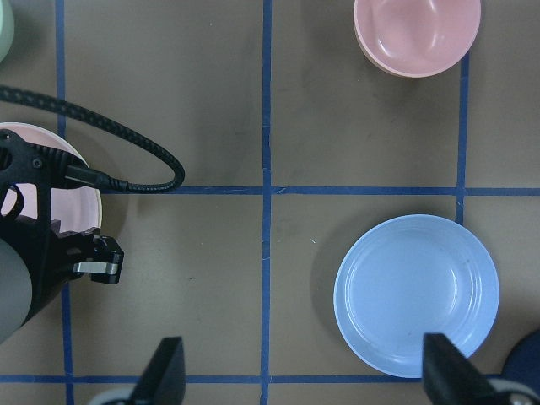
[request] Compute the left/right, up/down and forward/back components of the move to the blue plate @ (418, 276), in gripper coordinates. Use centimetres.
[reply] 16.9 cm to the right, then 6.9 cm down, then 32.1 cm forward
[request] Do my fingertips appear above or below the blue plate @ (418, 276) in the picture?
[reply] below
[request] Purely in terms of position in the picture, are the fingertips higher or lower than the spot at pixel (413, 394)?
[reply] higher
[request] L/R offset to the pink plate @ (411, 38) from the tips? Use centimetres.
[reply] 15.1 cm to the right
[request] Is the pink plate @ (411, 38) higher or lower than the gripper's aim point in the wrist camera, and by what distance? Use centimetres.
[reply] 21.6 cm up
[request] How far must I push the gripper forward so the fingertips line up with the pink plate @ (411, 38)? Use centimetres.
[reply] ~32.7 cm
